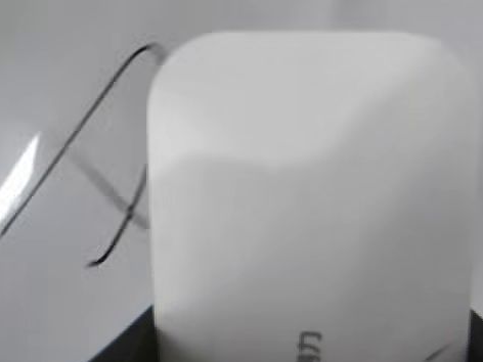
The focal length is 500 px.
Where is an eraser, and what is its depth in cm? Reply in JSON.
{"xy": [310, 205], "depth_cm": 9.3}
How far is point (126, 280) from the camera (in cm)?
24.3
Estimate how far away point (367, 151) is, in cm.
9.1
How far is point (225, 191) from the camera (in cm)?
9.4
